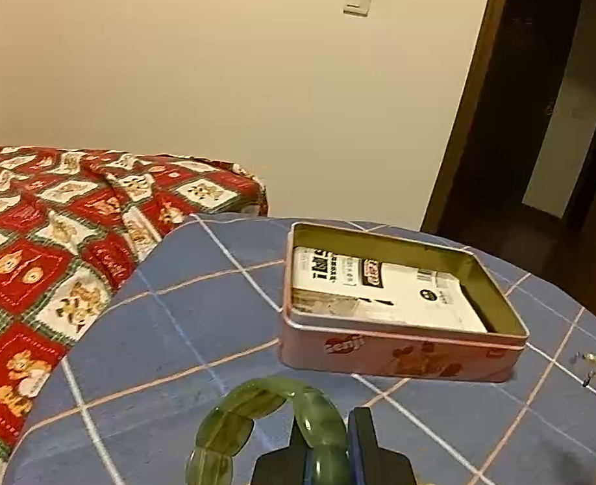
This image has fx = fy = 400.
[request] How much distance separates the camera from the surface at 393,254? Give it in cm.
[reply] around 41.0 cm
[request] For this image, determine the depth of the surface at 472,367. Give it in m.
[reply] around 0.281 m
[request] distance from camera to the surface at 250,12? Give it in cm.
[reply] around 131.8 cm
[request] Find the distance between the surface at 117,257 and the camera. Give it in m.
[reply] around 0.374 m
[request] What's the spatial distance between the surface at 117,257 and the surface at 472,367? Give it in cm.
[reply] around 34.3 cm
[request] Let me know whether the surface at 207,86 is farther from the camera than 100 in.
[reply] no
